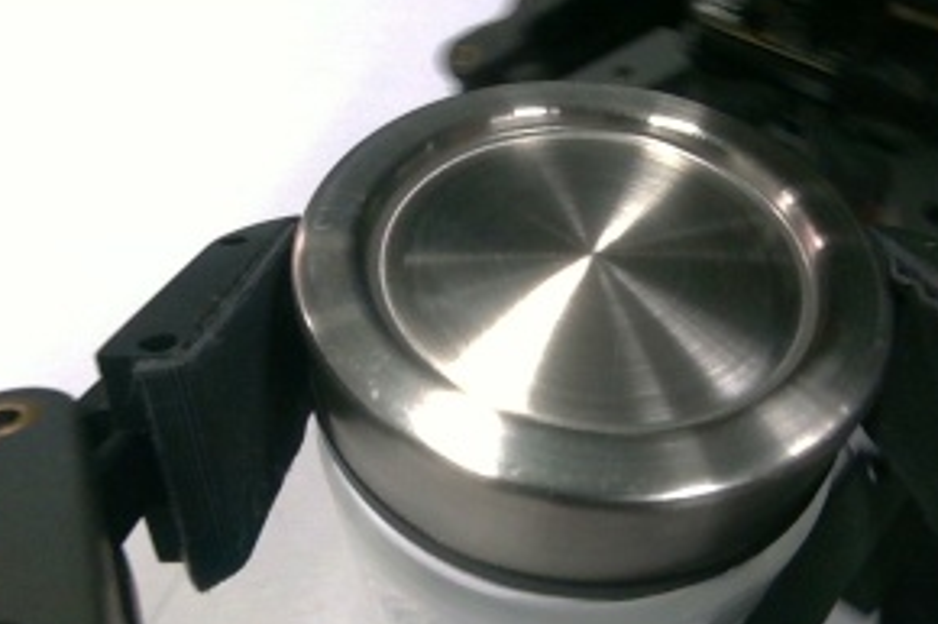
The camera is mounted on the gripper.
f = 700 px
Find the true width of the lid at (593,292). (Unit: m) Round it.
0.06 m.
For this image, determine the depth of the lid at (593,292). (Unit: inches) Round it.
3 in.
